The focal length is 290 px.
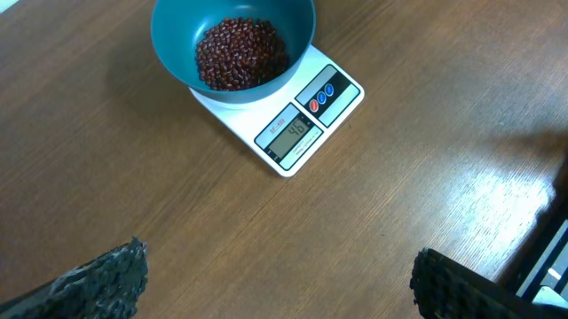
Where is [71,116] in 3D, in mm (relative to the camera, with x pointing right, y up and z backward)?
(-284, 58, -380)

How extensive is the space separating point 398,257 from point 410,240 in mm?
25

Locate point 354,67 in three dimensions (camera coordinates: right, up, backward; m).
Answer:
(0.095, 0.126, -0.392)

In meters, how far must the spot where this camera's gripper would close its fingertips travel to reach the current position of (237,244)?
0.25

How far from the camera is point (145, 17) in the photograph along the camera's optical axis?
42.0cm

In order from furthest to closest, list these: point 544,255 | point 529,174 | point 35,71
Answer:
point 35,71
point 529,174
point 544,255

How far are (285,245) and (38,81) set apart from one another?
1.325ft

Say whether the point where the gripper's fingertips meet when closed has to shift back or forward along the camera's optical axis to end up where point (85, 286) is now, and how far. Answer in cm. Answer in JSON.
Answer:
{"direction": "back", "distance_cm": 2.8}

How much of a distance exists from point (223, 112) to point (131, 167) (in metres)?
0.14

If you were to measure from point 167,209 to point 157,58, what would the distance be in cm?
21.2

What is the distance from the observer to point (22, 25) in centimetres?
41.9

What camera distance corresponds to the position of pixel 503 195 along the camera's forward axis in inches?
13.60

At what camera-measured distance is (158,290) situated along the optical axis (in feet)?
1.06

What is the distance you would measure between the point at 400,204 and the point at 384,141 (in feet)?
0.26

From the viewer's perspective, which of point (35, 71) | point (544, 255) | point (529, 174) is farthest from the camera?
point (35, 71)

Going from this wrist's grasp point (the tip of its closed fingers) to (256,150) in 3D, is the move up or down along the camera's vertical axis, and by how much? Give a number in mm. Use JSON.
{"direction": "up", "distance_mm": 45}

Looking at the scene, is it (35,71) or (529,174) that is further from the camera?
(35,71)

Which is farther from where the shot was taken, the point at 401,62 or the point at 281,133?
the point at 401,62

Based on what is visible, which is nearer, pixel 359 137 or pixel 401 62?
pixel 359 137

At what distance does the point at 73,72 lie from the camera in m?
0.40

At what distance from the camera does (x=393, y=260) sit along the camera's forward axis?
1.077 feet

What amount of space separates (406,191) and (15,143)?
0.50 meters

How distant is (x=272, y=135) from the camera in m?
0.35

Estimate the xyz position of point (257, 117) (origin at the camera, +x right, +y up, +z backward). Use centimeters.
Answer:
(-3.2, 5.2, -35.0)

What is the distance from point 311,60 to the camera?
0.37 metres

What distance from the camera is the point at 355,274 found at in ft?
1.07

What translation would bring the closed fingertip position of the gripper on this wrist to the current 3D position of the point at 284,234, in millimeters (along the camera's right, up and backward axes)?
(1, -53, -242)
